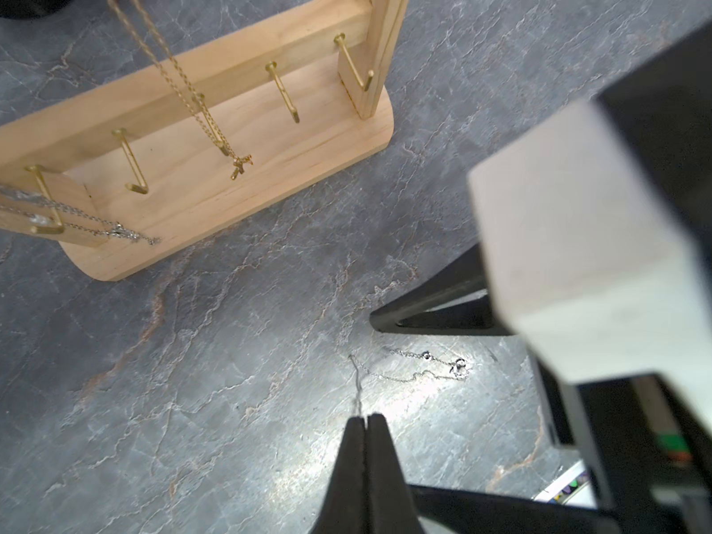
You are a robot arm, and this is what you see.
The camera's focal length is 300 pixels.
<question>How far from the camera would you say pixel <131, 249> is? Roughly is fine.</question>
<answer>approx. 21 cm</answer>
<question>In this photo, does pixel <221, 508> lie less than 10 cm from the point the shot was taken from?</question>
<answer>no</answer>
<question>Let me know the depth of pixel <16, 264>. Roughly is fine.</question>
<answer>approx. 21 cm</answer>
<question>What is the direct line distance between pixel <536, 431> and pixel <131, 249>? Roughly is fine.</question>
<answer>approx. 34 cm</answer>
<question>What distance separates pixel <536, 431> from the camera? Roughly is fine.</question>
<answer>approx. 25 cm</answer>
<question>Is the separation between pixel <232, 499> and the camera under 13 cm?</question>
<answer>no</answer>
